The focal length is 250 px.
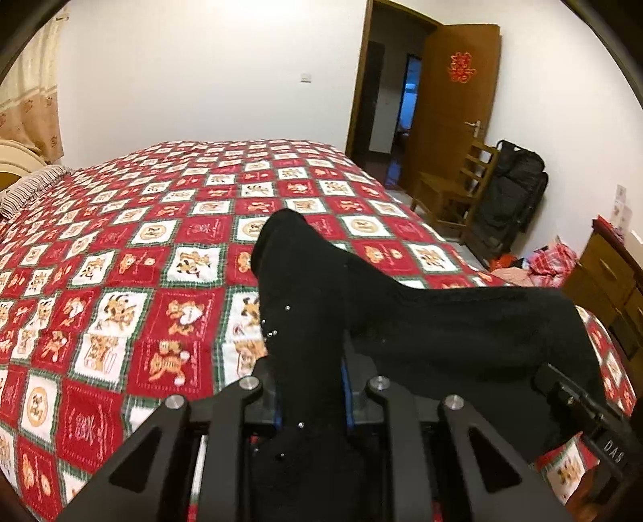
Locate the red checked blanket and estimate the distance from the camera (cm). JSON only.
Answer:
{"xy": [121, 281], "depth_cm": 27.6}

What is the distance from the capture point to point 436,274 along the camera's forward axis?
1.211 ft

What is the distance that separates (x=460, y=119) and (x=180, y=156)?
2.135m

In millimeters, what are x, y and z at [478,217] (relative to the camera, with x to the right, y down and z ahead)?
(1261, -431, 1544)

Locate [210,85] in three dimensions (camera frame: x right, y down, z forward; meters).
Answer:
(-0.817, -1.483, 1.390)

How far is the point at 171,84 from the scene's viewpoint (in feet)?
4.108

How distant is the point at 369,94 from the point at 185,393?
13.700 feet

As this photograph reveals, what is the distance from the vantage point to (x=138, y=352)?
0.210m

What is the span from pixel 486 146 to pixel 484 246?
32.07 inches

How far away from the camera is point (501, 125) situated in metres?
1.268

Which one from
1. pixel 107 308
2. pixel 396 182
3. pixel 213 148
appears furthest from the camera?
pixel 396 182

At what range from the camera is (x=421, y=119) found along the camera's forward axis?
2014 mm

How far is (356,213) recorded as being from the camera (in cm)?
49.1

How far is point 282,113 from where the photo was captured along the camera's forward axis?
1.741 m

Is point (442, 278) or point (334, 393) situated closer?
point (334, 393)

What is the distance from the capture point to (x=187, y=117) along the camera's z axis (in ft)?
4.866

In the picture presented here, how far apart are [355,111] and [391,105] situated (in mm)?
2113

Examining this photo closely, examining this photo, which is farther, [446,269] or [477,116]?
[477,116]

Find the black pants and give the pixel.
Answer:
[422,321]
